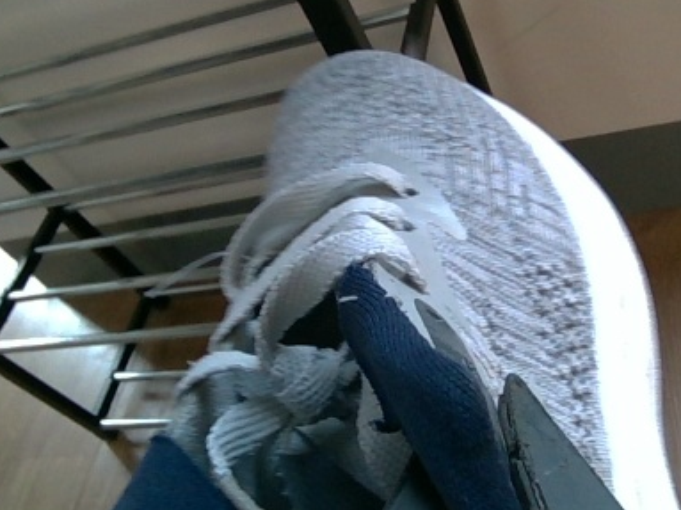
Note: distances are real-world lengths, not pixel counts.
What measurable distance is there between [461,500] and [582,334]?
0.199 feet

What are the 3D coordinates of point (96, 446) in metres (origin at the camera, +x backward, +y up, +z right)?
(-0.842, -0.217, -0.272)

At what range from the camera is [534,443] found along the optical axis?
0.078m

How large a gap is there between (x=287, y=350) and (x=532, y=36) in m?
0.496

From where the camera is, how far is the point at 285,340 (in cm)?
11.3

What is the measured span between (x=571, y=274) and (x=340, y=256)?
0.171 ft

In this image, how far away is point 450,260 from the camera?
119 mm

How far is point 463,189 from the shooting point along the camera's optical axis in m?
0.140

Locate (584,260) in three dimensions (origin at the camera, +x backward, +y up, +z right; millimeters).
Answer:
(-128, -1, 45)

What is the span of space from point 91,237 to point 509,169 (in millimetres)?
727

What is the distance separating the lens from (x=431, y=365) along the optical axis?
0.250ft

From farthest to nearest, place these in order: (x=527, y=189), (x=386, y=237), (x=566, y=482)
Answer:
(x=527, y=189)
(x=386, y=237)
(x=566, y=482)

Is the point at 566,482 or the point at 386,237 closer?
the point at 566,482

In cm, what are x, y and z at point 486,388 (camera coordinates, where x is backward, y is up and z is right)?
(-8.1, -1.5, 1.7)

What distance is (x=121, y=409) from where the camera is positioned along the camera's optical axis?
2.787 ft

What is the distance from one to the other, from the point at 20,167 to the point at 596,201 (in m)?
0.702

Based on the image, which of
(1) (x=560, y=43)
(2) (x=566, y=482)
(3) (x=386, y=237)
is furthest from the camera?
(1) (x=560, y=43)

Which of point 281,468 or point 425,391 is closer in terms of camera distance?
point 425,391

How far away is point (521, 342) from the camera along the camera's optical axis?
11.8cm

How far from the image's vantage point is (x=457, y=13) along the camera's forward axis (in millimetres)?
477

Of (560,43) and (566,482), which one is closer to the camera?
(566,482)

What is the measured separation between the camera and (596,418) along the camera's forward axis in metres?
0.113

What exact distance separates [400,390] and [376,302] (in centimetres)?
1.1
